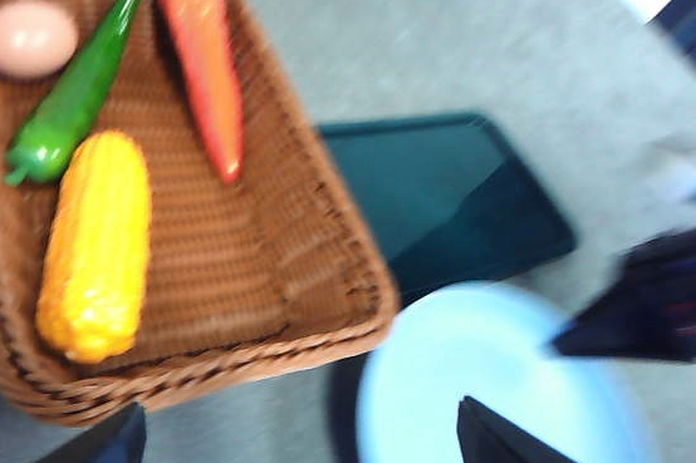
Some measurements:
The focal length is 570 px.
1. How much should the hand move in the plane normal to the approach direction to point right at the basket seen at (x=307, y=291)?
Move the gripper 0.1 cm to the right and 5.6 cm down.
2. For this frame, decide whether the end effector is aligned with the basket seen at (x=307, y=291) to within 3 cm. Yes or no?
no
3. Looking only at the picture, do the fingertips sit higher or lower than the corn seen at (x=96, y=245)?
In the picture, the fingertips appear lower than the corn seen at (x=96, y=245).
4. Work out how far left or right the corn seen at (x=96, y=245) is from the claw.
My estimate is 9.8 cm to the left.
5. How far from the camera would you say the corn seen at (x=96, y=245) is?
That's 26.6 cm.
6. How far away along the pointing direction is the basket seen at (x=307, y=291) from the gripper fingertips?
21.1 cm along the approach axis.
